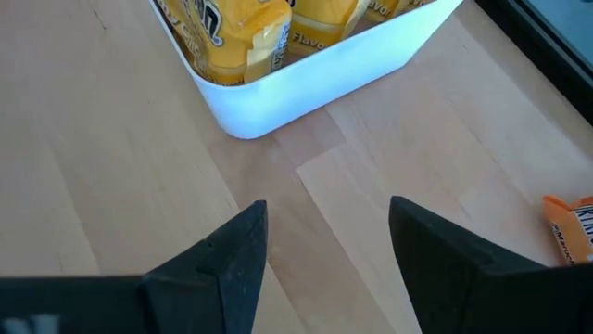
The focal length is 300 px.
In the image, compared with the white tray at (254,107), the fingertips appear lower.
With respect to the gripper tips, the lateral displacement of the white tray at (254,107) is 0.035 m left.
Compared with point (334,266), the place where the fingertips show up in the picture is higher.
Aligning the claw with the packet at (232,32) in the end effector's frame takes 0.038 m left and 0.065 m up.
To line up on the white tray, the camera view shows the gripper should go up.
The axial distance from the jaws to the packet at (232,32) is 0.041 m.
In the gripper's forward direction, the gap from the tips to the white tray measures 0.076 m.
